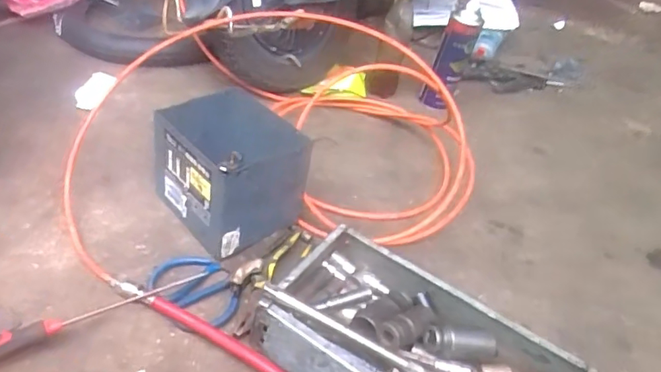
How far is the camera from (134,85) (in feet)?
3.27

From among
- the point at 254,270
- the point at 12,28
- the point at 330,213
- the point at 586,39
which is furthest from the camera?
the point at 586,39

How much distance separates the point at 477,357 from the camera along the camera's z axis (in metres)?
0.66

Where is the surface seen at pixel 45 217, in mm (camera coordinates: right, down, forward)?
(-412, 45, 717)

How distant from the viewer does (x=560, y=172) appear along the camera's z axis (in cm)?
105.0

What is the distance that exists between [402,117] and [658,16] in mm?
1207

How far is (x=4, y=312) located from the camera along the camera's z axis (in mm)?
588

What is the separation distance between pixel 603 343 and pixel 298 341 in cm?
45.6

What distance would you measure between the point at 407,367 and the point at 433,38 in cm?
100.6

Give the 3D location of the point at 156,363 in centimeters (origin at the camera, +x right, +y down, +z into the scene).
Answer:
(-20.1, 20.4, 59.4)

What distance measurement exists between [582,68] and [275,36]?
0.81 meters

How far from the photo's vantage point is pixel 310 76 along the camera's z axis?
3.531 feet

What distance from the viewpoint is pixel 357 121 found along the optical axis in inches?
41.04

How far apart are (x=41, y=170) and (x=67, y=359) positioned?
0.35 meters

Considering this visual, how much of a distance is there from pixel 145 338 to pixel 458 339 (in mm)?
368

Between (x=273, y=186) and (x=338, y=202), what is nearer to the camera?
(x=273, y=186)

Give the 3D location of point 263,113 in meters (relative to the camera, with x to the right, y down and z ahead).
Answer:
(-0.099, -0.105, 0.762)

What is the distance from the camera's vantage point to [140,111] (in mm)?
956

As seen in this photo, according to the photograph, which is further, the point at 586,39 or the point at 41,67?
the point at 586,39

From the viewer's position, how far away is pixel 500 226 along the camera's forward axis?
3.036 ft

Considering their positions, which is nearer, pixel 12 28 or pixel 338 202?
pixel 338 202

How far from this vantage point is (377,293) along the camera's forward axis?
2.365ft

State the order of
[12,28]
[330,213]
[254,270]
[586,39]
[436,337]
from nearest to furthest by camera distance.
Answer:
[436,337]
[254,270]
[330,213]
[12,28]
[586,39]
